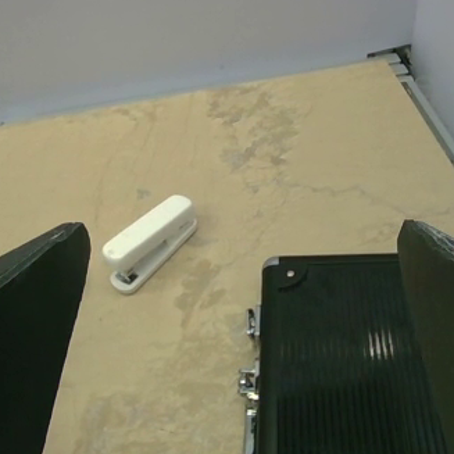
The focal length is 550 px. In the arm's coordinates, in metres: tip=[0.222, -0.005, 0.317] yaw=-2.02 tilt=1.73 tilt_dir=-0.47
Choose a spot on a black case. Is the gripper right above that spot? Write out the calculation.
Black case: at (360, 382)
Spot straight below the gripper: below the picture
Gap right in the picture: about 0.048 m
Gap up in the picture: about 0.078 m
Picture right, in the arm's axes = (cos(yaw), sin(yaw)) = (cos(-2.02), sin(-2.02)) = (-0.434, -0.901)
Picture up, in the arm's axes = (-sin(yaw), cos(yaw)) = (0.901, -0.434)
Move = gap right * picture right + gap up * picture up = 0.048 * (-0.434, -0.901) + 0.078 * (0.901, -0.434) = (0.049, -0.077) m
Goal = tip + move = (0.222, -0.005) + (0.049, -0.077) = (0.271, -0.082) m
Distance to move = sqrt(0.049^2 + (-0.077)^2) = 0.091 m
Lined up (within 0.02 m)? 0.091 >= 0.02, so no
